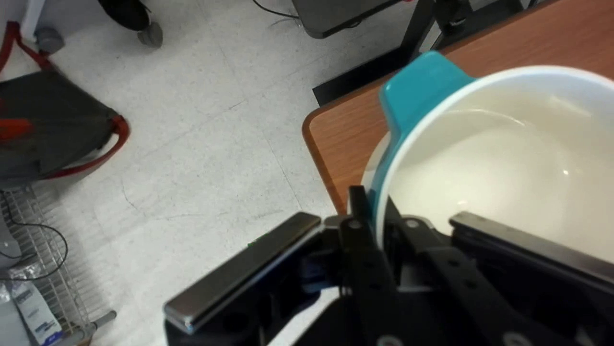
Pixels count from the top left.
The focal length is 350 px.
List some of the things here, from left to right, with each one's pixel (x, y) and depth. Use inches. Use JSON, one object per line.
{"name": "black bag with red straps", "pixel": [48, 124], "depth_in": 36.8}
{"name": "metal wire rack", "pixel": [60, 290], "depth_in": 40.4}

